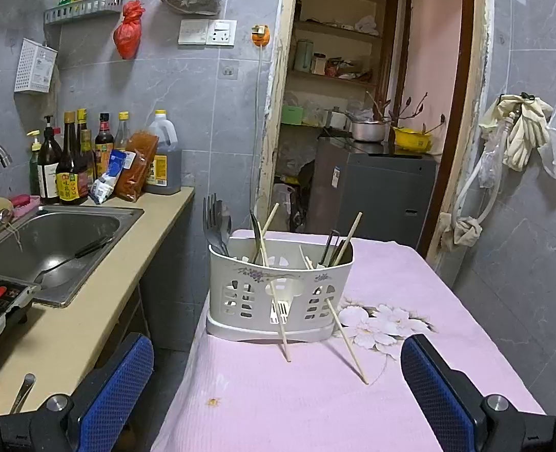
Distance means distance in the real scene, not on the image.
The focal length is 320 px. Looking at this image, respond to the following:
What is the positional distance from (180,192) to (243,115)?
1.006 ft

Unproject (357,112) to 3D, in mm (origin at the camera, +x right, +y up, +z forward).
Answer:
(568, 818, 2109)

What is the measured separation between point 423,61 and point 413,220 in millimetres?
997

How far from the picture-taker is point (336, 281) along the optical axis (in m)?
0.400

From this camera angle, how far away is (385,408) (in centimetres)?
32.1

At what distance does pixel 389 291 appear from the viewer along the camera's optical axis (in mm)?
577

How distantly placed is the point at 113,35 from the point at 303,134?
1593 millimetres

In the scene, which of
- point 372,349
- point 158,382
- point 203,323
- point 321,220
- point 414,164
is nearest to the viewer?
point 372,349

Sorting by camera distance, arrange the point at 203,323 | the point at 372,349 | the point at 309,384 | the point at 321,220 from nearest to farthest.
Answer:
1. the point at 309,384
2. the point at 372,349
3. the point at 203,323
4. the point at 321,220

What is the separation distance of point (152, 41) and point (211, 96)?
277 mm

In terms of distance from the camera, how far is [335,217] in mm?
1494

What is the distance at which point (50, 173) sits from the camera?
2.371 ft

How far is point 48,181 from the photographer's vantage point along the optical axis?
28.76 inches

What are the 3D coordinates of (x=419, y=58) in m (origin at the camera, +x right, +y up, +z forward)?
(0.875, 1.061, 1.622)

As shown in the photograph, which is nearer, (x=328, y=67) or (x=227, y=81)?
(x=227, y=81)

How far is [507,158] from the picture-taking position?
815 millimetres

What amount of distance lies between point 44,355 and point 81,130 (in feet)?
2.488

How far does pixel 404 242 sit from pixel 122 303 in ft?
4.716

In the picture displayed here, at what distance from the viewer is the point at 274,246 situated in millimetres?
439

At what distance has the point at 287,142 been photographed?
2.184 meters

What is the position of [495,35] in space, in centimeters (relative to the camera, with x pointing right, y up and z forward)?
(80.1, 72.9, 80.3)

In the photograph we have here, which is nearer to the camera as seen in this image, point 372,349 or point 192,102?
point 372,349
